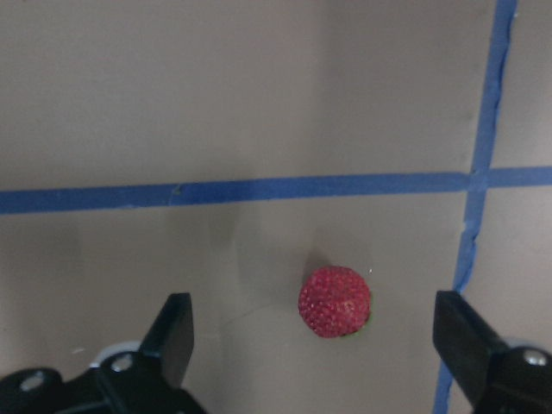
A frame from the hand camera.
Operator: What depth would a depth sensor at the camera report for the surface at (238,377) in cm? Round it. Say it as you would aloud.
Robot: Twenty centimetres.
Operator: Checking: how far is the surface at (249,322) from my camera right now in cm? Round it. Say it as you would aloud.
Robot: Nineteen centimetres.
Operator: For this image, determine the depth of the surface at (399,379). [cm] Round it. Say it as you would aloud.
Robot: Twenty-two centimetres.
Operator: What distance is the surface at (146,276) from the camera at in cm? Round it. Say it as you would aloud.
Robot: Eighteen centimetres.
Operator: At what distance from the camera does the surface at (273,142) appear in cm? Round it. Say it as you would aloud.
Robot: Seventeen centimetres.
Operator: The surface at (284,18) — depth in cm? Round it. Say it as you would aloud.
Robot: Fifteen centimetres.
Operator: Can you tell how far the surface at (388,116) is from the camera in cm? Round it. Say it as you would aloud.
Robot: Seventeen centimetres.
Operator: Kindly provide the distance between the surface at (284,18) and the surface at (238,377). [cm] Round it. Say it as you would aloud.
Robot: Seventeen centimetres.
